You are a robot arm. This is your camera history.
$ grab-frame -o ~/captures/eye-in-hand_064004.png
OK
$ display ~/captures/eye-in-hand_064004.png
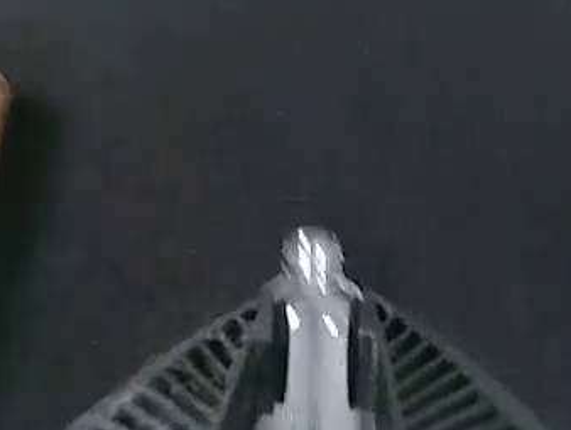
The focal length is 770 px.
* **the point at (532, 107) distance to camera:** 286 millimetres
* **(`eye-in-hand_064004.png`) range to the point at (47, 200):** 315 millimetres
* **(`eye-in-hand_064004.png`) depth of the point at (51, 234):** 311 millimetres
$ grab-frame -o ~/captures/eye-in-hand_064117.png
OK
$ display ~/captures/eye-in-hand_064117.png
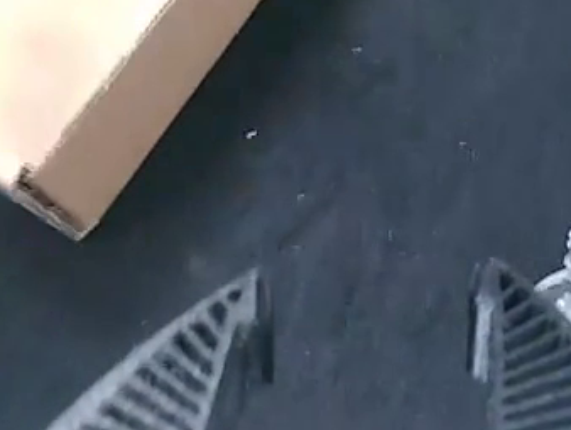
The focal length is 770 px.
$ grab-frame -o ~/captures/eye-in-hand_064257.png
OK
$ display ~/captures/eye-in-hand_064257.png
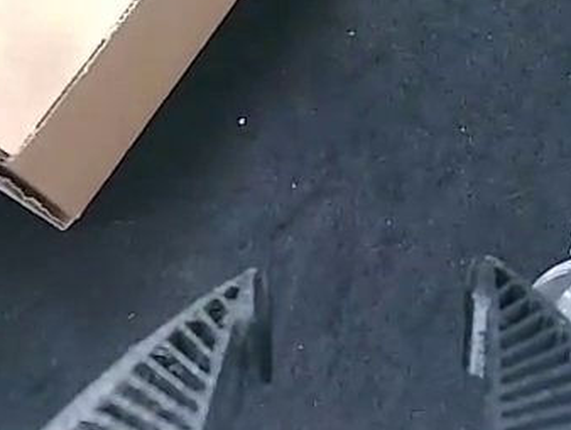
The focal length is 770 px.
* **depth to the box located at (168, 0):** 210 millimetres
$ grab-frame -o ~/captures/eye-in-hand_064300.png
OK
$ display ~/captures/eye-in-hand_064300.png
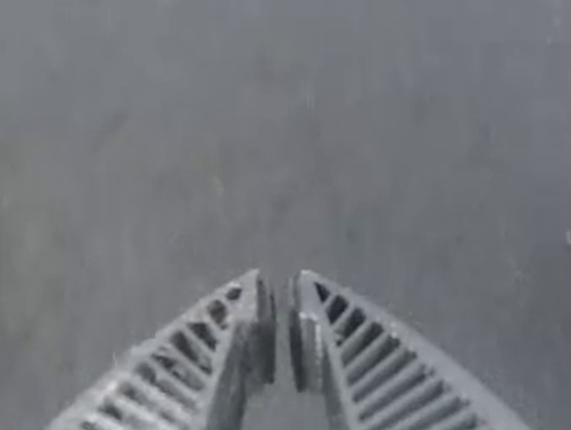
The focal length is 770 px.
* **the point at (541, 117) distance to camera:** 275 millimetres
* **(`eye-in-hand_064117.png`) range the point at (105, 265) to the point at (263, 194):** 53 millimetres
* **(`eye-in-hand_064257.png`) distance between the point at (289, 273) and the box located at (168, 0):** 83 millimetres
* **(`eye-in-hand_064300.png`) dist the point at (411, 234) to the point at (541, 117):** 67 millimetres
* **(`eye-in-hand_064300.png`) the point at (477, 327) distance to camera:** 243 millimetres
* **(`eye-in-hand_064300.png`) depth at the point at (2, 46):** 352 millimetres
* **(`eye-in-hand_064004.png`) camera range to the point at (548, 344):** 262 millimetres
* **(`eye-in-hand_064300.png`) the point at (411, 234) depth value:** 264 millimetres
